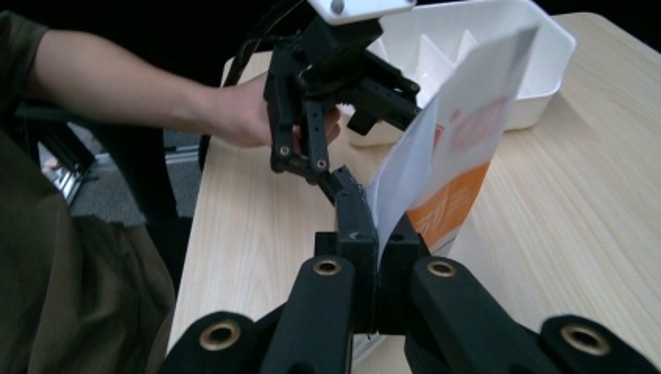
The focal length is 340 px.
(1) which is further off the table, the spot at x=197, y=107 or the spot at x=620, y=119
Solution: the spot at x=197, y=107
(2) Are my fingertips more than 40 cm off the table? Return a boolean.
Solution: false
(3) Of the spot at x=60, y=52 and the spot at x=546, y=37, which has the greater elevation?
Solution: the spot at x=60, y=52
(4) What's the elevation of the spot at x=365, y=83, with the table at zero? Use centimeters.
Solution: 12.7 cm
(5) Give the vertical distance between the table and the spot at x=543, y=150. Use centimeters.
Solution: 0.0 cm
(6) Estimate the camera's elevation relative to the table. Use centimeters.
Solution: 26.0 cm
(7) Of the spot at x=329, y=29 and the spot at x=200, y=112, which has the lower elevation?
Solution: the spot at x=200, y=112
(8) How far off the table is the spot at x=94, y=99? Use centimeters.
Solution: 8.9 cm
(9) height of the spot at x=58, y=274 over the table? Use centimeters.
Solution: 1.8 cm
